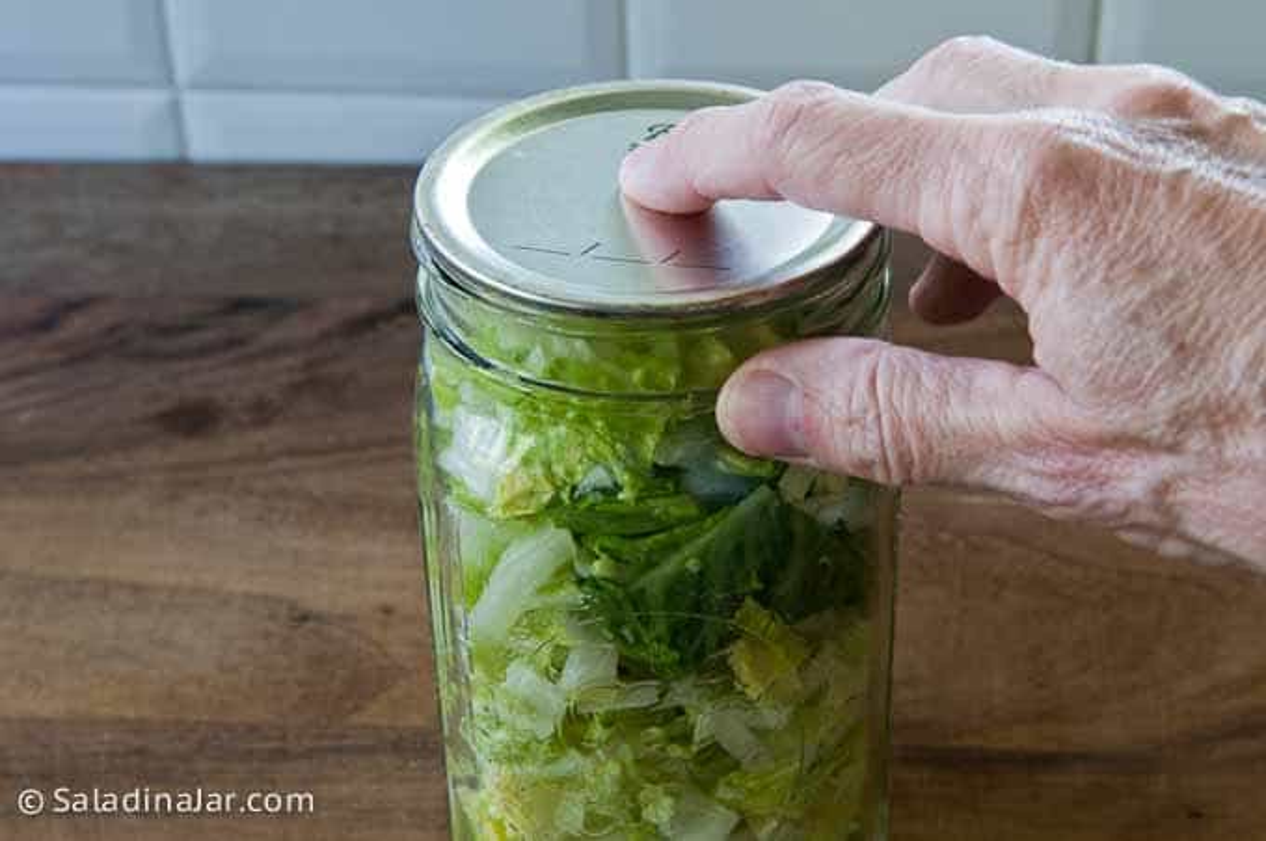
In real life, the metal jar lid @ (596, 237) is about three inches long.
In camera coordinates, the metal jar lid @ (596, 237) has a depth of twenty-one inches.
